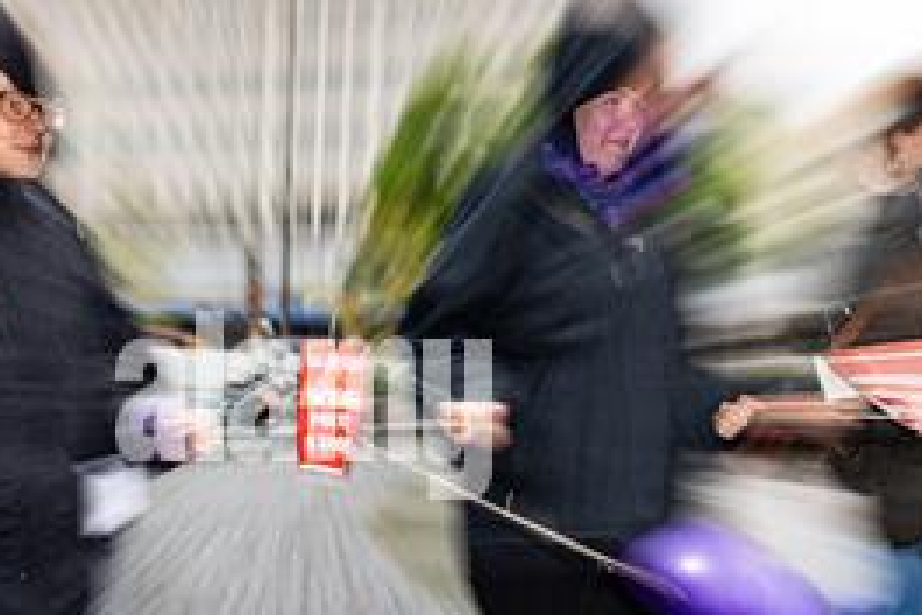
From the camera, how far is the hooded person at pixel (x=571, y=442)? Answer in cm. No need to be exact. Approx. 192 cm.
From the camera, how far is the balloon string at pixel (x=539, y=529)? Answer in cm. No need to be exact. Approx. 195 cm.
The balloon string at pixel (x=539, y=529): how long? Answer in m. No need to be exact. Approx. 0.62 m.
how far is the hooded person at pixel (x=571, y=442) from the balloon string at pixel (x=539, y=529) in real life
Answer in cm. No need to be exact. Approx. 16 cm.
